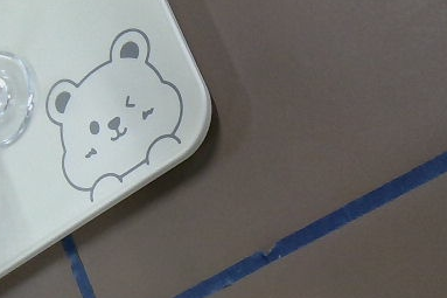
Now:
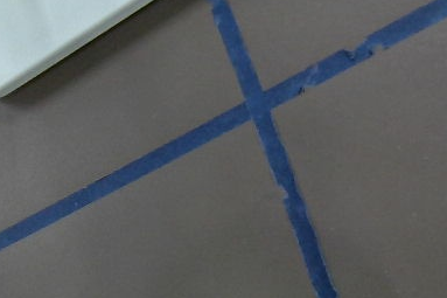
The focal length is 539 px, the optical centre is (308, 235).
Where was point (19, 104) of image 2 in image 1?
out of view
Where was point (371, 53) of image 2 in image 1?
out of view
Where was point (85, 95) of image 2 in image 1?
out of view
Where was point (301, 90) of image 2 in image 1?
out of view
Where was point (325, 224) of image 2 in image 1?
out of view
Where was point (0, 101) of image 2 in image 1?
out of view
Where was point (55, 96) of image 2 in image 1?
out of view
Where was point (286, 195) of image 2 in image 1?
out of view
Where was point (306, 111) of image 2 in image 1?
out of view
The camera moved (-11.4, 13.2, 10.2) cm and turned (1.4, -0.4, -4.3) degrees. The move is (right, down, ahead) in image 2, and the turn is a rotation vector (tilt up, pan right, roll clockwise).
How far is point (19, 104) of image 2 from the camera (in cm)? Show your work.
Same point in image 1: out of view, so can't triangulate
Estimated depth ~ 31.0 cm
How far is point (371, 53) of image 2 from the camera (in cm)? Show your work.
Same point in image 1: out of view, so can't triangulate
Estimated depth ~ 24.1 cm
